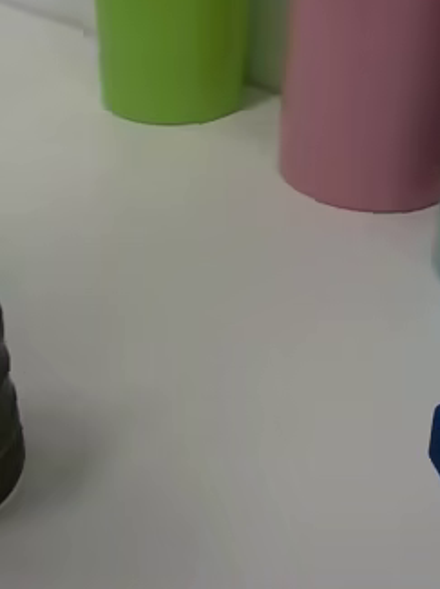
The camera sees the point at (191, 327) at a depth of 45.1 centimeters.
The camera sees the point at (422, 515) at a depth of 34.9 centimeters.
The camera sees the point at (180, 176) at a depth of 61.3 centimeters.
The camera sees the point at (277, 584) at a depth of 31.6 centimeters.
